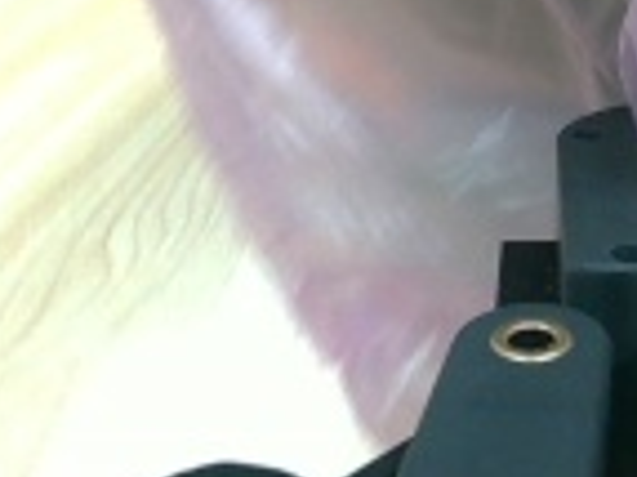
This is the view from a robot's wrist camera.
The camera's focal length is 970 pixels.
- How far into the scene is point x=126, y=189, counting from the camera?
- I'd say 29.8 cm.
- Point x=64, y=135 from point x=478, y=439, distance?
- That's roughly 26.9 cm.
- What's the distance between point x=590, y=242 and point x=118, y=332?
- About 19.5 cm apart.
